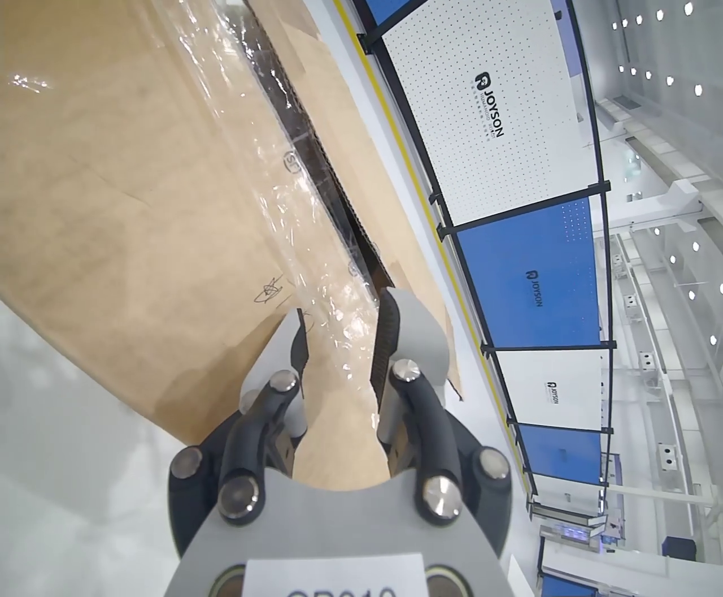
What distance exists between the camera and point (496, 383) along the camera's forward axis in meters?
3.320

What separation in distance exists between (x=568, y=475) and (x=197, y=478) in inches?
218.66

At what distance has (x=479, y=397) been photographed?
2.850 metres

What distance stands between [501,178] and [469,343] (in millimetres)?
1561

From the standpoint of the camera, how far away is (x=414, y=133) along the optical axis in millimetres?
2098

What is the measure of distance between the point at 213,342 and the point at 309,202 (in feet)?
0.269

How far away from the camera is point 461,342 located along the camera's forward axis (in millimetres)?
2557

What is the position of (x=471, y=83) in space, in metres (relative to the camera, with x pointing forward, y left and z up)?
(1.727, -0.825, 1.459)

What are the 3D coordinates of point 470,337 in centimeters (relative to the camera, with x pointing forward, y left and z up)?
(280.6, -124.5, -41.7)

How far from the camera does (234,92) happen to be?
0.375 ft

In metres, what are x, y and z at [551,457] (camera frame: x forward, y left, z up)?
(3.699, -2.861, -2.255)

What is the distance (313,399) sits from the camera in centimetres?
14.7

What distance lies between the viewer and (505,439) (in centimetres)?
348.4

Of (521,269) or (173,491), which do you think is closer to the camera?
(173,491)

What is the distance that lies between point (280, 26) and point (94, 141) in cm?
11.5

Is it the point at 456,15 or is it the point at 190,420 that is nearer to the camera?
the point at 190,420

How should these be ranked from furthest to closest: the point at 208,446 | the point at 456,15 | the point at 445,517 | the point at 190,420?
1. the point at 456,15
2. the point at 190,420
3. the point at 208,446
4. the point at 445,517

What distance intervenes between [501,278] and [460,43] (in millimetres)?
1882

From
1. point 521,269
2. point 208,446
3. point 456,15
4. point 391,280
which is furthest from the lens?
point 521,269

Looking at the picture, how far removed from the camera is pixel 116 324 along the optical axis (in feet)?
0.298

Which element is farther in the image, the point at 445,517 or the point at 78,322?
the point at 78,322

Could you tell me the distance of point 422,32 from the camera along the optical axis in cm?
166.1

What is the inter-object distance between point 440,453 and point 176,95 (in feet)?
0.495
